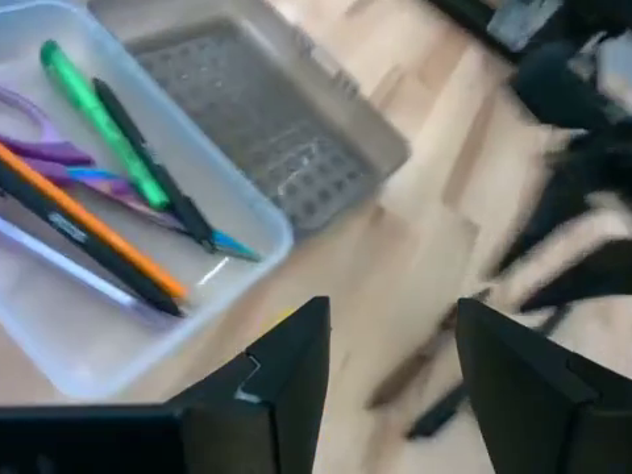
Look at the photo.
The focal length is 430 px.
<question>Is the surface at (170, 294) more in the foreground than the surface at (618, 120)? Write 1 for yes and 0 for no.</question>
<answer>0</answer>
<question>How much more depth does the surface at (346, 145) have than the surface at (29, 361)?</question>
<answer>12.4 cm.</answer>
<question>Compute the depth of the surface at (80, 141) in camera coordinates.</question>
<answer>26.5 cm.</answer>
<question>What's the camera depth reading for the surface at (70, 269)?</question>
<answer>22.2 cm.</answer>
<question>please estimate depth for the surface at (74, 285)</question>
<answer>23.0 cm.</answer>
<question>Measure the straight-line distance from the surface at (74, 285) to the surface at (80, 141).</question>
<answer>9.0 cm.</answer>
